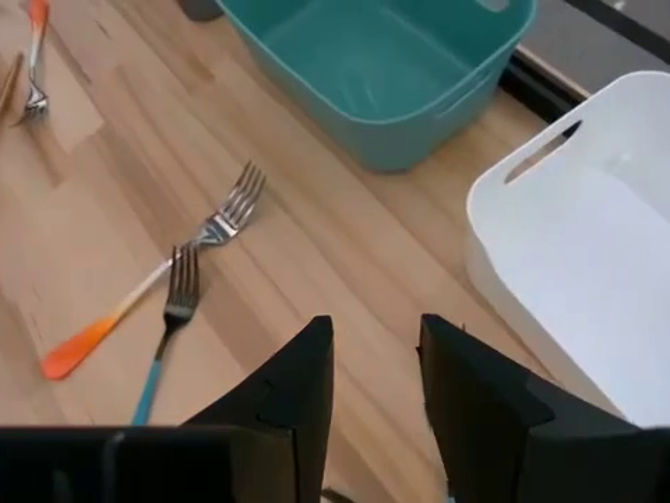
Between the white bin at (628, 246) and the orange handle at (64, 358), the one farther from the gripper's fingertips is the orange handle.
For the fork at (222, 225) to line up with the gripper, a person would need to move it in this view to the right.
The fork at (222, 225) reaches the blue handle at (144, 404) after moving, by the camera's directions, 4.1 cm to the left, 11.7 cm down and 3.9 cm back.
